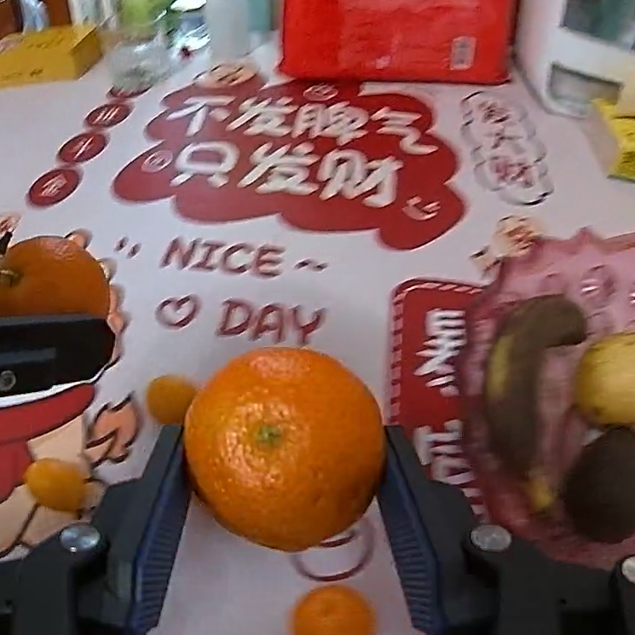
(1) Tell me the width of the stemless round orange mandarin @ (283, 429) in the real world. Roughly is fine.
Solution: 41 millimeters
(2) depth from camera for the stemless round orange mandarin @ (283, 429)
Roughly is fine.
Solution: 99 millimeters
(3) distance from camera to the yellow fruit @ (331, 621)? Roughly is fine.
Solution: 205 millimeters
